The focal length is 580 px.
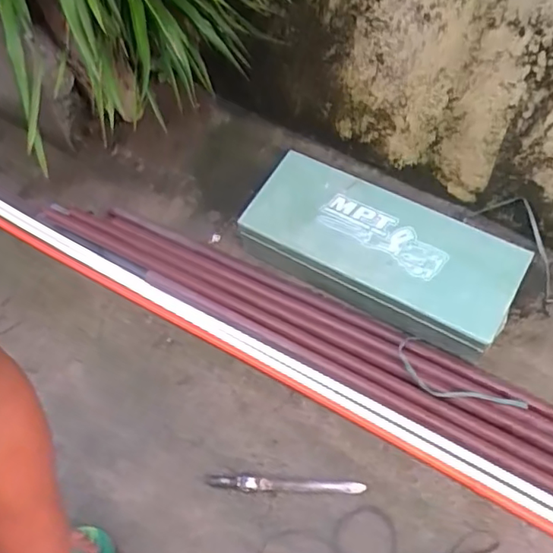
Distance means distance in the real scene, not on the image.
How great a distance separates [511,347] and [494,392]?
0.480 ft

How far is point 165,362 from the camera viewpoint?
1432 mm

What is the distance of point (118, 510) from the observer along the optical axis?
126.5cm

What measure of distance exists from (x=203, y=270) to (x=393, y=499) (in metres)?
0.741

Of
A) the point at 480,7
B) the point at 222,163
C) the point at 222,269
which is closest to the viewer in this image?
the point at 480,7

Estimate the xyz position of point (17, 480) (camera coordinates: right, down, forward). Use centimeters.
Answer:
(-21.0, 16.5, 46.9)

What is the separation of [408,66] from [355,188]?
31.8cm

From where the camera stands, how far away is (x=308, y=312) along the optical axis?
4.867ft

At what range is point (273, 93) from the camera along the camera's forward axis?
66.96 inches

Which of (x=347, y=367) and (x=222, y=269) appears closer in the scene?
(x=347, y=367)

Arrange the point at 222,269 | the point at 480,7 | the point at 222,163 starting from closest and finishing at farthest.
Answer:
the point at 480,7 → the point at 222,269 → the point at 222,163

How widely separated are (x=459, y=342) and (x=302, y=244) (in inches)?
17.22

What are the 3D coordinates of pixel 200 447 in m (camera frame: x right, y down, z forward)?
(-0.175, 0.395, 1.339)

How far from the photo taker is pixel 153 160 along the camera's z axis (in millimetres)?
1731

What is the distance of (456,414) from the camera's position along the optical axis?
4.387 feet

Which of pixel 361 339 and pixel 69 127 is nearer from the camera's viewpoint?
pixel 361 339

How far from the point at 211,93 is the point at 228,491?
1.109 m

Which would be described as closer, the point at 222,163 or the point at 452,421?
the point at 452,421

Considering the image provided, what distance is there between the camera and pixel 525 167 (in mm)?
1432

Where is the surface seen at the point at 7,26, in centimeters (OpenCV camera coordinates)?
(-57.4, -53.3, 123.3)

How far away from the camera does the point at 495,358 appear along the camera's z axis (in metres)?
1.440

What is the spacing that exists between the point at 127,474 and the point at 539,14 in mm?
1307

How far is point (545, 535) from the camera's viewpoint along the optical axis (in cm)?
121.8
